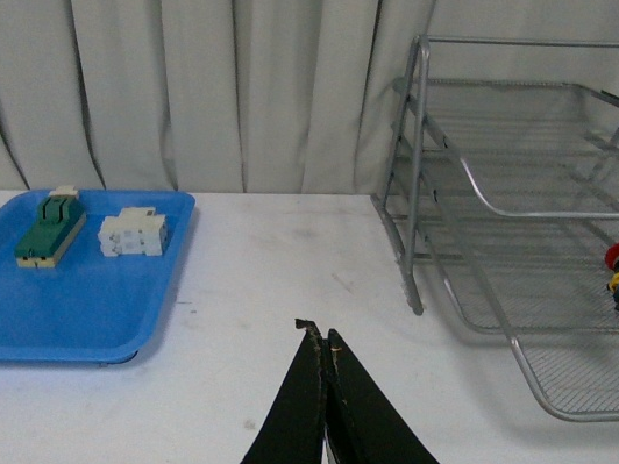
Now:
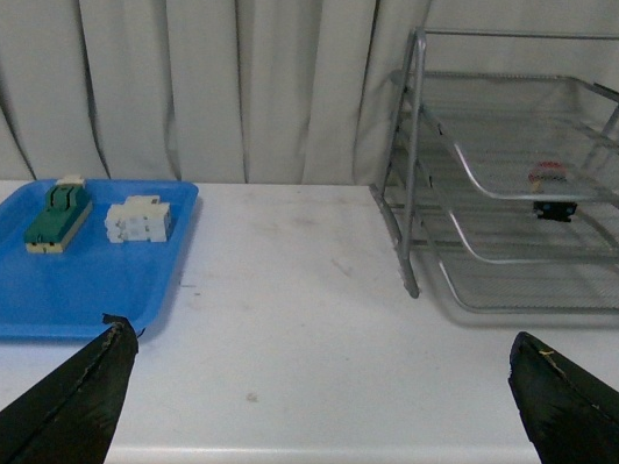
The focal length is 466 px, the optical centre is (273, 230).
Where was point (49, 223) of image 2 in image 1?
[41, 237]
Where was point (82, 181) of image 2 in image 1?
[75, 193]
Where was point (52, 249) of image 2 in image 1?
[44, 264]
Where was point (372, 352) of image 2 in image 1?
[375, 375]
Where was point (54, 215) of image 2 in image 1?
[46, 228]
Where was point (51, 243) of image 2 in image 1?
[43, 258]
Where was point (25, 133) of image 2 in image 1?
[17, 142]
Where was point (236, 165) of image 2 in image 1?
[234, 174]
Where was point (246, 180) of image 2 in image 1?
[244, 190]
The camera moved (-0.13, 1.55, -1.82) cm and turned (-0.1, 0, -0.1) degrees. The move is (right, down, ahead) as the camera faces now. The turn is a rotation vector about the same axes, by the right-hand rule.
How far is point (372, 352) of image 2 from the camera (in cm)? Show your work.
In image 1: (375, 375)
Lens distortion: small
With the camera's turn undone = (375, 375) rotated by (0.1, 0, 0.1) degrees = (375, 374)
Disparity in y = 374 - 352 = 22 px
Pixels from centre = 374 - 230 = 144 px
Depth = (focal length × move down - pixels from centre × move ahead) / disparity = (466 × 1.55 - 144 × (-1.82)) / 22 = (722.3 - (-262.08)) / 22 = 984.38 / 22 = 44.7 cm
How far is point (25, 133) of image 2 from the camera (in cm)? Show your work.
In image 1: (17, 142)
Lens distortion: small
With the camera's turn undone = (17, 142) rotated by (0.1, 0, 0.1) degrees = (17, 141)
Disparity in x = 17 - 25 = -8 px, too small to triangulate
Estimated depth ≈ 71.4 cm
